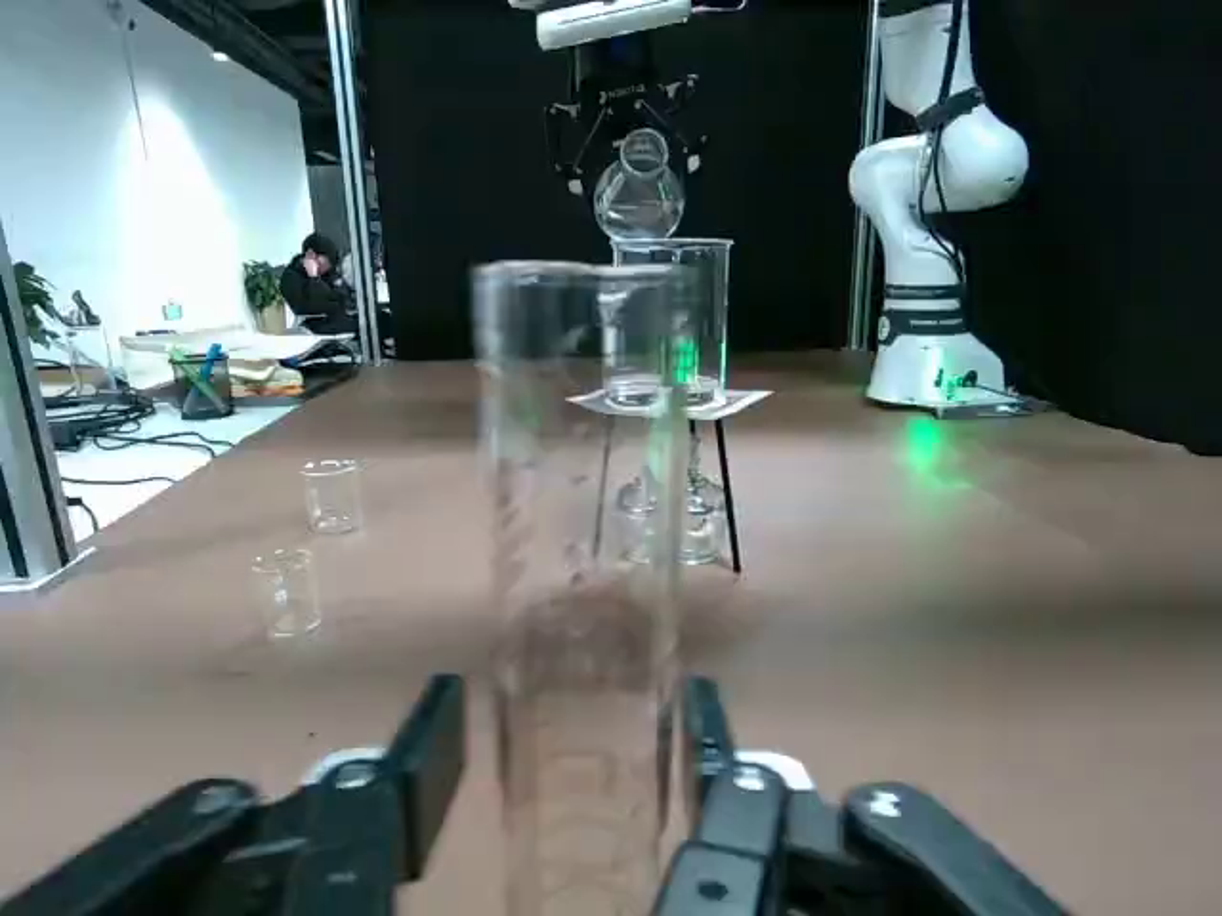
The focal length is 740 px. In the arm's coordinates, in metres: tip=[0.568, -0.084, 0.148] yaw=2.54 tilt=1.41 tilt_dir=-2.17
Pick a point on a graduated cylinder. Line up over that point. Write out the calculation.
Graduated cylinder: pixel (575, 571)
Spot straight below the gripper: (575, 708)
Gap right in the picture ≈ 0.005 m
Gap up in the picture ≈ -0.026 m, after correcting for the viewing angle (in raw pixels, the point is above the landing spot)
Picture right, in the arm's axes = (cos(yaw), sin(yaw)) = (cos(2.54), sin(2.54)) = (-0.824, 0.566)
Picture up, in the arm's axes = (-sin(yaw), cos(yaw)) = (-0.566, -0.824)
Move = gap right × picture right + gap up × picture up = 0.005 × (-0.824, 0.566) + (-0.026) × (-0.566, -0.824) = (0.011, 0.024) m
New position = tip + move = (0.568, -0.084) + (0.011, 0.024) = (0.579, -0.060) m
Distance to move = √(0.011² + 0.024²) = 0.026 m
Lined up to begin with (within 0.02 m)? 0.026 ≥ 0.02, so no
